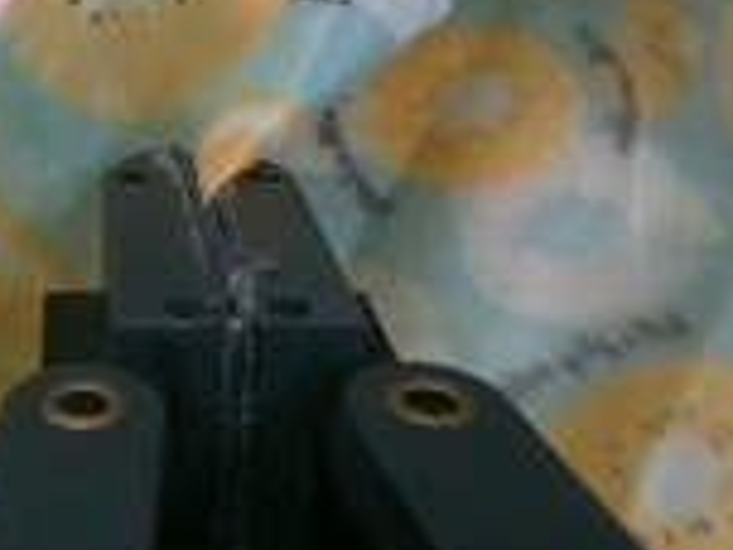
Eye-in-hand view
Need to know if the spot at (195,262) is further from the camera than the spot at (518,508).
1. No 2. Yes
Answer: 2
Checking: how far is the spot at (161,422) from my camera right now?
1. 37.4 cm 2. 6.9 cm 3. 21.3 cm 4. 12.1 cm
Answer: 2
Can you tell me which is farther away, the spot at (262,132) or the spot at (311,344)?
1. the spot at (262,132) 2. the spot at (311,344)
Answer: 1
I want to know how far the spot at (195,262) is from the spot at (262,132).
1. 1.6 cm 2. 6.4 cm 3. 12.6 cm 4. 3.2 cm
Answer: 4
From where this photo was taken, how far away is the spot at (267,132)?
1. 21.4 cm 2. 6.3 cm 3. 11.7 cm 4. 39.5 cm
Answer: 3
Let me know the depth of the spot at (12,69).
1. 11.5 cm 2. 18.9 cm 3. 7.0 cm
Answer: 1
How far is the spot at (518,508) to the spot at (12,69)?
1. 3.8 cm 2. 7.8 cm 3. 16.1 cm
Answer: 2
